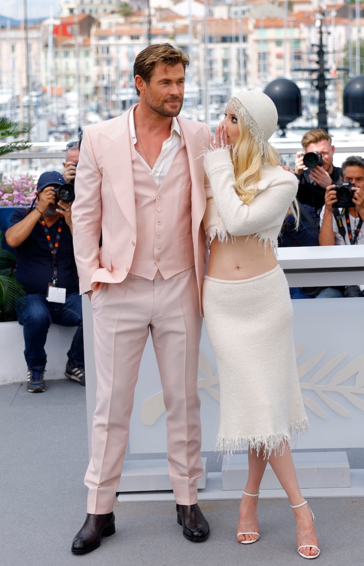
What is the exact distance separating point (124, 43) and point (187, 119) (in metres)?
75.5

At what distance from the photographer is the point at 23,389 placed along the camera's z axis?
5215mm

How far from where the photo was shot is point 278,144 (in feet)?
24.8

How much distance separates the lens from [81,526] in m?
3.14

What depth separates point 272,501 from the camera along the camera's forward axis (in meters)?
3.40

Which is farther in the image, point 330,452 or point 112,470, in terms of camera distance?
point 330,452

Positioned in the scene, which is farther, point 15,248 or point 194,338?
point 15,248

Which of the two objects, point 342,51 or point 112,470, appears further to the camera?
point 342,51

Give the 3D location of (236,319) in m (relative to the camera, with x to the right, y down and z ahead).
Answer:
(0.20, 0.13, 2.87)

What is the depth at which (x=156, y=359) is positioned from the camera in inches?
129

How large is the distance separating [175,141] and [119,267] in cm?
52

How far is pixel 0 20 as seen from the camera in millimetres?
41125

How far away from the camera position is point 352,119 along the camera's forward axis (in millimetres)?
18375

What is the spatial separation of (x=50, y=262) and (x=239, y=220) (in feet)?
8.99

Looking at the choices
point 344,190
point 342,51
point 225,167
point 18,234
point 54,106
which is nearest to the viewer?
point 225,167

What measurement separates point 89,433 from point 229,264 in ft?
3.62

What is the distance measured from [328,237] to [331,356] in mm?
1302

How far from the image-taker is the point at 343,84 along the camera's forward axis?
194 feet

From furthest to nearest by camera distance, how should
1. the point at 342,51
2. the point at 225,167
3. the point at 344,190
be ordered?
1. the point at 342,51
2. the point at 344,190
3. the point at 225,167

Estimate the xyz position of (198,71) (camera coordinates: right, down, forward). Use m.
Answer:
(1.26, -16.43, 61.28)

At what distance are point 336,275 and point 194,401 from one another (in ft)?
2.70

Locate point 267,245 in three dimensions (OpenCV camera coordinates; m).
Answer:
(0.31, -0.14, 2.88)

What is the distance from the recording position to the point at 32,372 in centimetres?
518
